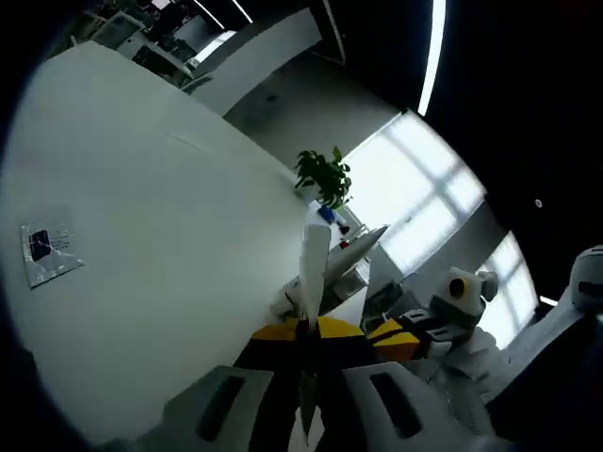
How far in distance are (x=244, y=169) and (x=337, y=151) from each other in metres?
0.711

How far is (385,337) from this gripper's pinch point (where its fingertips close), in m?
0.109

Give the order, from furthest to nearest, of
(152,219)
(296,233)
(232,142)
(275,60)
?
(275,60)
(232,142)
(296,233)
(152,219)

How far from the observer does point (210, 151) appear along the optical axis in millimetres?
477

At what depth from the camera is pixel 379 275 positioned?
7.795ft

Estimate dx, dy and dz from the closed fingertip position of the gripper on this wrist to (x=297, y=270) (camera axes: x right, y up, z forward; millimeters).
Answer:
(-15, -43, 289)

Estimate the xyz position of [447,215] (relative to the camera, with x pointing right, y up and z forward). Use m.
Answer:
(1.905, 0.151, 2.200)

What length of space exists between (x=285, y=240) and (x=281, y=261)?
10.1cm

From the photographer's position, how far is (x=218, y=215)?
311mm

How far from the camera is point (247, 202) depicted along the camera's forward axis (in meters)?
0.452

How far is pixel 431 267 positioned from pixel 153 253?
2780 millimetres

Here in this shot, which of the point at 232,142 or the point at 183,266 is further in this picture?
the point at 232,142

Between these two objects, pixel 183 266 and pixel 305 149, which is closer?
pixel 183 266

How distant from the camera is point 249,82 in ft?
7.554

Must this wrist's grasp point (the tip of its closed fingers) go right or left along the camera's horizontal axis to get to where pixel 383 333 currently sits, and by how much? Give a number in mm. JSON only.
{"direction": "right", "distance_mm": 81}

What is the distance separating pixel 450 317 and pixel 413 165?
107.21 inches

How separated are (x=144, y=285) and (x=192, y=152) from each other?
1.176 feet

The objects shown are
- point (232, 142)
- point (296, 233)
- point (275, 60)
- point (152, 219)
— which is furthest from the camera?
point (275, 60)

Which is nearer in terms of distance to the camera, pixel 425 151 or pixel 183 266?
pixel 183 266

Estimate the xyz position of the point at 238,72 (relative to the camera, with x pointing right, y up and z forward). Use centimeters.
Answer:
(-92.8, 213.2, 205.5)

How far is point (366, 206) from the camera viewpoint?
254.3cm

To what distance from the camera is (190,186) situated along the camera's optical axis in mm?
292

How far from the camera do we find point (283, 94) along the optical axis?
9.538 ft

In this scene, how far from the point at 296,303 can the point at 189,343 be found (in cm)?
14.3

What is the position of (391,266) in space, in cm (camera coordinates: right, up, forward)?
(109.6, -51.8, 235.0)

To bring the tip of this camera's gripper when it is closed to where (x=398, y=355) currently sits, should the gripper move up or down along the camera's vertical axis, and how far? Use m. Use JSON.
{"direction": "down", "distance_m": 0.073}

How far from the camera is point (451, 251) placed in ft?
6.984
